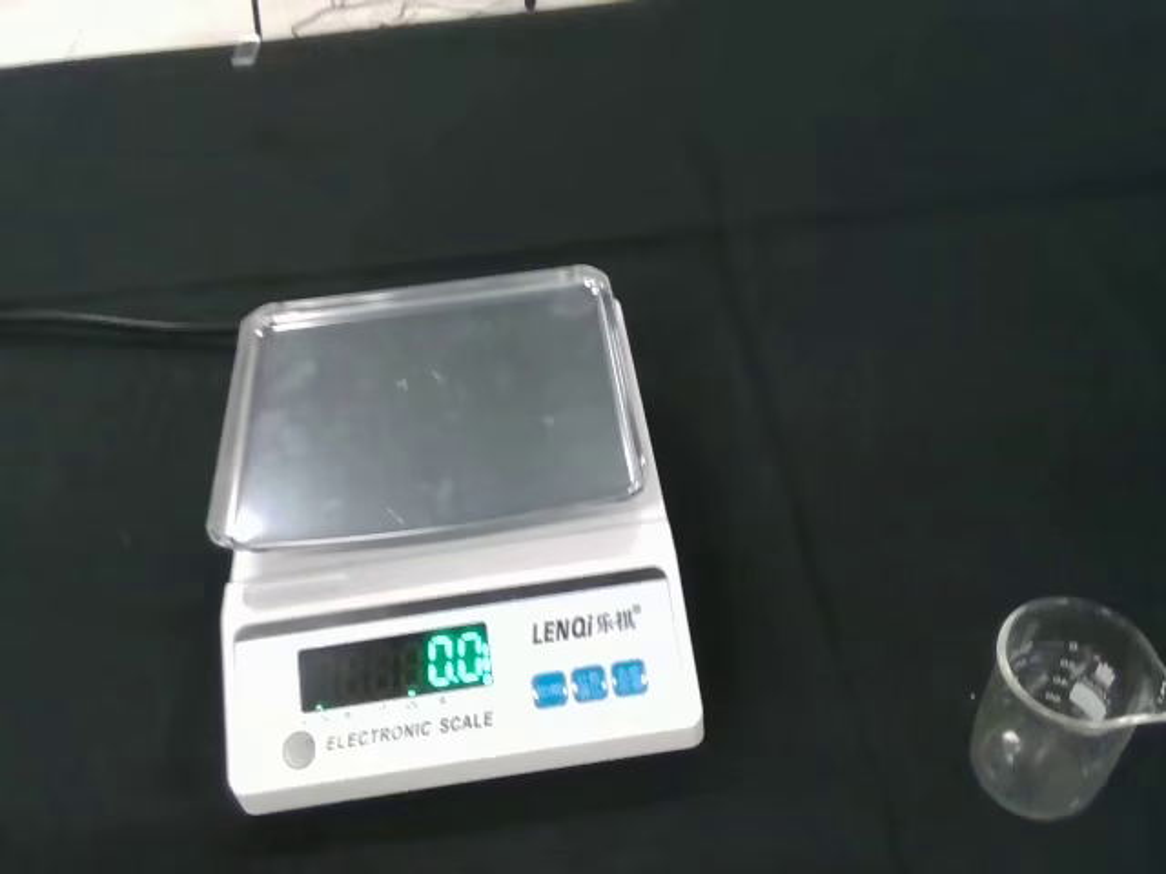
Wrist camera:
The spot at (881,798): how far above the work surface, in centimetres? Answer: Its height is 0.0 cm.
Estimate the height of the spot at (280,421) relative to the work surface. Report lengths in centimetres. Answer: It's 6.7 cm up.
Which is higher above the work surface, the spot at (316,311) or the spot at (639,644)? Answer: The spot at (316,311) is higher.
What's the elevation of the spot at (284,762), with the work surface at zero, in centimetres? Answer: It's 2.4 cm up.
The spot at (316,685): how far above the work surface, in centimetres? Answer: It's 3.7 cm up.
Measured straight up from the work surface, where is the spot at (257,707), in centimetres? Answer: It's 3.4 cm up.
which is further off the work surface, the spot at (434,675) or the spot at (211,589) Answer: The spot at (434,675) is higher.
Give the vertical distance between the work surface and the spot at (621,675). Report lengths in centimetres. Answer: Its height is 3.1 cm.
